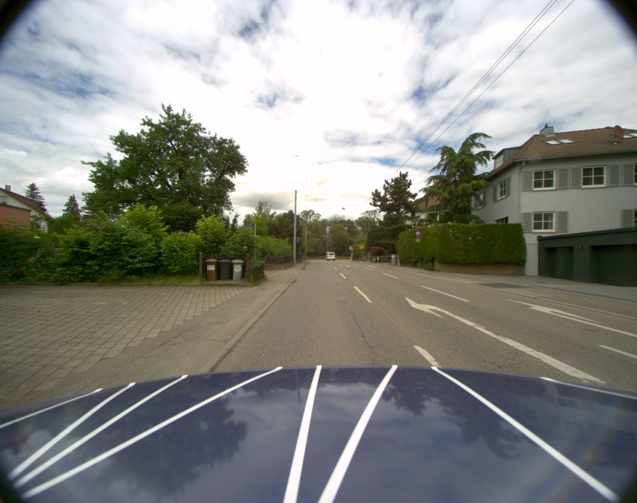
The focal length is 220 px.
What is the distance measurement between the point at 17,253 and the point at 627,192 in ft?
99.6

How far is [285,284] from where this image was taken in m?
11.6

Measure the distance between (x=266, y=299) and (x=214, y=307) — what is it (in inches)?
69.0

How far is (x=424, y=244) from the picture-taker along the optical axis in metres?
18.6

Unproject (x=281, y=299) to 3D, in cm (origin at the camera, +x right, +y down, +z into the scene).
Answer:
(-140, 162, 808)

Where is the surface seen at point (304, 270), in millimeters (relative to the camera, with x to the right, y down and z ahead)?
(-1319, 1474, 19941)

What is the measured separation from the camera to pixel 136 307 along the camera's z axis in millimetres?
6091

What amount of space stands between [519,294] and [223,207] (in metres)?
20.9

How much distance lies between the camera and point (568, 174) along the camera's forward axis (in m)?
15.1

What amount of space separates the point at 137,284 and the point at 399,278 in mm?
12373

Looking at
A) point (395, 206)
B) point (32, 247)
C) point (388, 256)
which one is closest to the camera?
point (32, 247)

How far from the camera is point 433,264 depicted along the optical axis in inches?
701

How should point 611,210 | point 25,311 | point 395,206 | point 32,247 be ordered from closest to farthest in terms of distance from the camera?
1. point 25,311
2. point 32,247
3. point 611,210
4. point 395,206

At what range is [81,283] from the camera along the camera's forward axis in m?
7.60

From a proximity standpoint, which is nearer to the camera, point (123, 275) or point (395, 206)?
point (123, 275)

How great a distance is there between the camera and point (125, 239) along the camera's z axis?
780 centimetres

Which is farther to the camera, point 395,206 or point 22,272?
point 395,206

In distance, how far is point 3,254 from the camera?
686cm

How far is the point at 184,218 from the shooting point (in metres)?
13.7

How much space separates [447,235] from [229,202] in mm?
18498

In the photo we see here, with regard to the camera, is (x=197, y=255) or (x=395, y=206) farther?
(x=395, y=206)

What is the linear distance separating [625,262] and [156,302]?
19494mm

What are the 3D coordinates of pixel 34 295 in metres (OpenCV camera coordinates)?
(-8.32, 1.21, 6.51)
